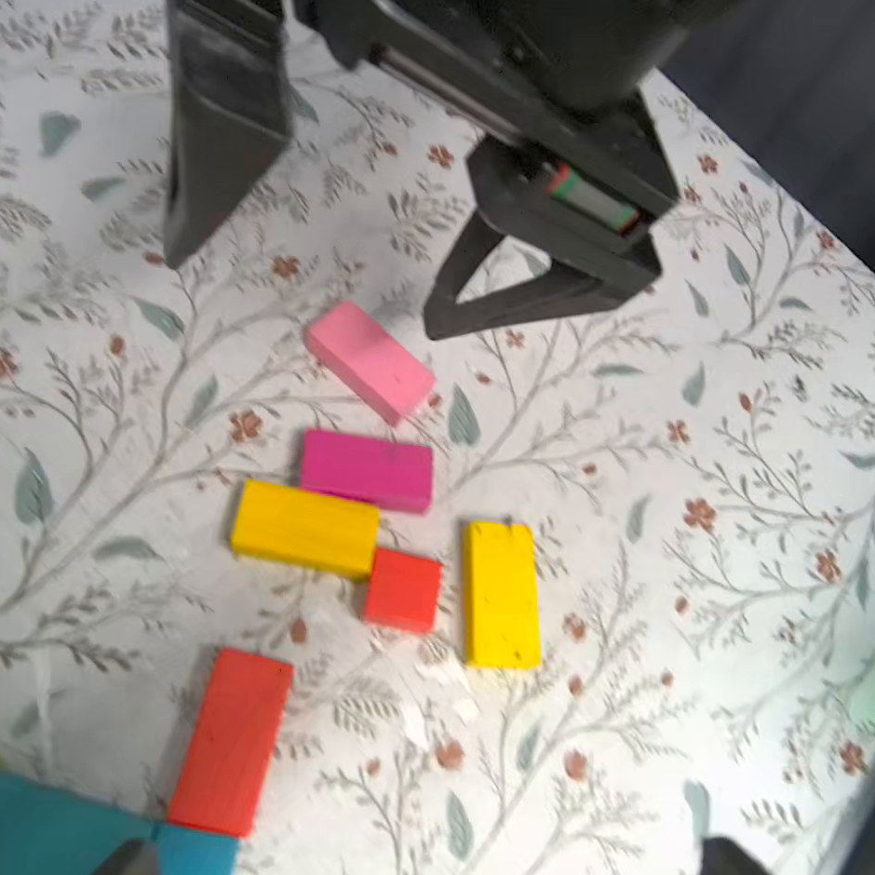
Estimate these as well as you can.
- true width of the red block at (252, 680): 2.9 cm.
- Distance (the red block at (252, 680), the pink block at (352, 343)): 15.3 cm.
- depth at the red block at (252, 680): 24.0 cm.
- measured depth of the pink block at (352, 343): 30.1 cm.
